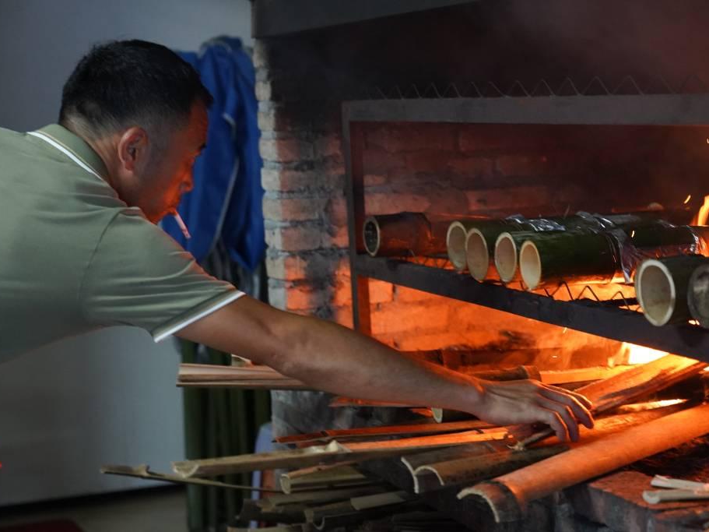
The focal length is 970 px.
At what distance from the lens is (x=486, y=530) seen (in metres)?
2.10

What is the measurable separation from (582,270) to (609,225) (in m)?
0.19

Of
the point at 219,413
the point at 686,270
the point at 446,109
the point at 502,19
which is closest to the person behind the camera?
the point at 686,270

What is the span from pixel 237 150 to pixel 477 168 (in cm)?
157

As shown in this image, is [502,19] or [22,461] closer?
[502,19]

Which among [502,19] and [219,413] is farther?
[219,413]

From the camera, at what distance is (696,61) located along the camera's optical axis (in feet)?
9.72

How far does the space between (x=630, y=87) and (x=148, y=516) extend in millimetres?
3430

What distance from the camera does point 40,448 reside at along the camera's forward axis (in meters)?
5.14

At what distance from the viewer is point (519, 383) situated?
2.15 meters

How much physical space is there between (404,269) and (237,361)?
0.53 metres

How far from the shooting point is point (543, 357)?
114 inches

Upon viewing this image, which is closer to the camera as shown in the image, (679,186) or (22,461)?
(679,186)

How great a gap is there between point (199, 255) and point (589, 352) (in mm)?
2199

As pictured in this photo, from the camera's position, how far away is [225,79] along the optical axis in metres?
4.52

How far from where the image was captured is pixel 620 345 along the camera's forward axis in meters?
2.96

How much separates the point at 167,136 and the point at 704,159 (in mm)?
1855

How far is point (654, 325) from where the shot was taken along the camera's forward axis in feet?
6.22

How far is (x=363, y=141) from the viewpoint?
10.0 ft

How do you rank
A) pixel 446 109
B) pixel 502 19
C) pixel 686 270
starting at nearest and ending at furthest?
pixel 686 270 < pixel 446 109 < pixel 502 19

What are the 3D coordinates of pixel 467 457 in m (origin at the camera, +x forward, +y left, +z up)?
(2.04, -0.24, -0.40)

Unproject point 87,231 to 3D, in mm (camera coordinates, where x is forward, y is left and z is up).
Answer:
(1904, 520, 67)

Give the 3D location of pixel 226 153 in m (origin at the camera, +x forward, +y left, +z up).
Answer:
(4.48, 0.59, 0.51)
